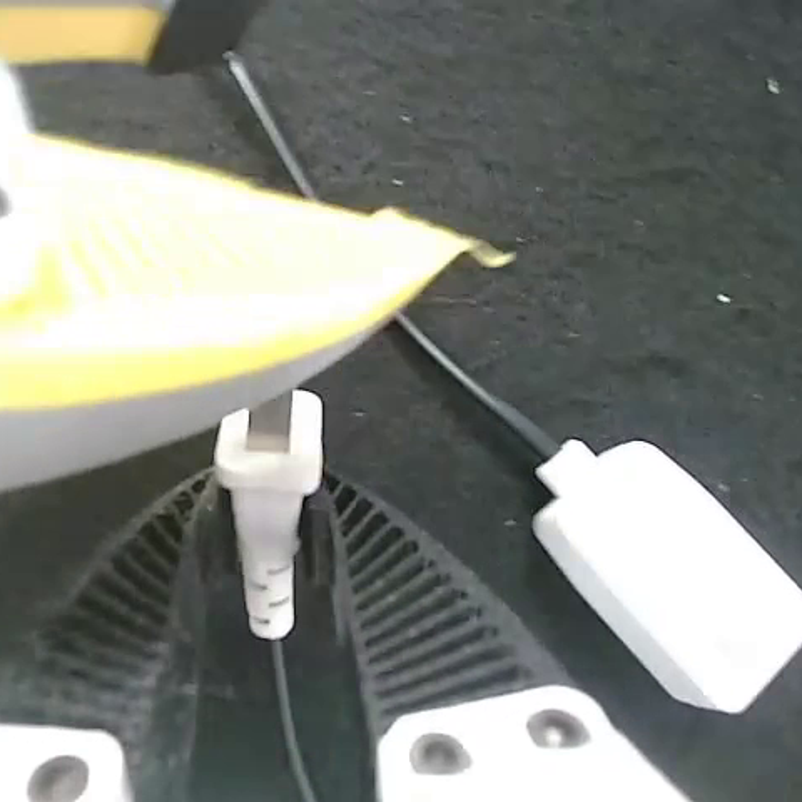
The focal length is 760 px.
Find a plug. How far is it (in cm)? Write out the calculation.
Pixel: (709, 614)
Edges: (605, 622), (725, 510)
Size in pixels = √((725 - 605)² + (622 - 510)²) = 164 px
True size ≈ 3.3 cm
Distance from the camera = focal length × true size / size in pixels = 760 × 3.3 / 164 = 15.3 cm
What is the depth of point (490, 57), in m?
0.19
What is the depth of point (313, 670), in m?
0.15
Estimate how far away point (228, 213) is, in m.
0.07
